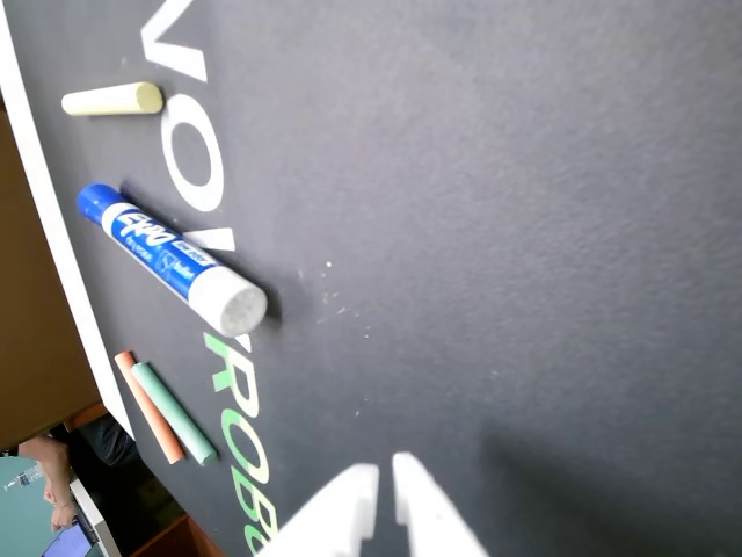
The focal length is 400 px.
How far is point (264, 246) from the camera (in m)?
0.13
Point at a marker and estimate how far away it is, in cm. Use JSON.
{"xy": [227, 301], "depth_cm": 12.4}
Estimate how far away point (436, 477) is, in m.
0.11
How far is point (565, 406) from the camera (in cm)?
8.0
